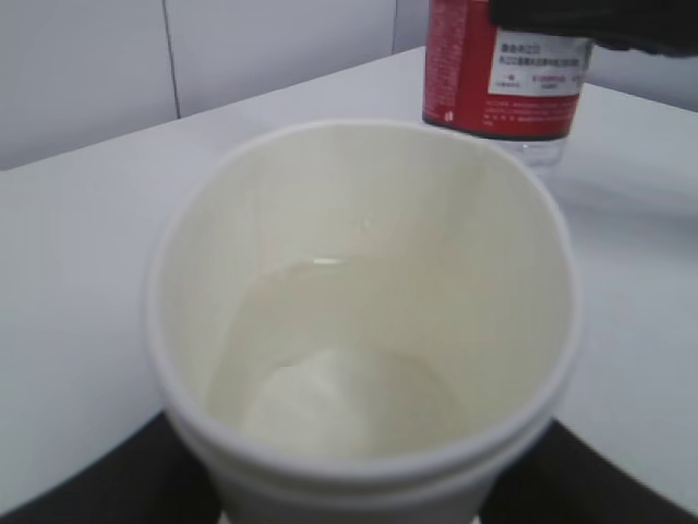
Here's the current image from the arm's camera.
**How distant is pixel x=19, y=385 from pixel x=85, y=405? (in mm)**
27 mm.

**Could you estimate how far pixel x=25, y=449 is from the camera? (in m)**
0.175 m.

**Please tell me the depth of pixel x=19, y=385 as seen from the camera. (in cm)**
19.6 cm.

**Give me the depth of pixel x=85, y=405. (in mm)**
191 mm.

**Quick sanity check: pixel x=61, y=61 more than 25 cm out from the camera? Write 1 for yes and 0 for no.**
1

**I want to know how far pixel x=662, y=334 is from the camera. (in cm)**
25.0 cm.

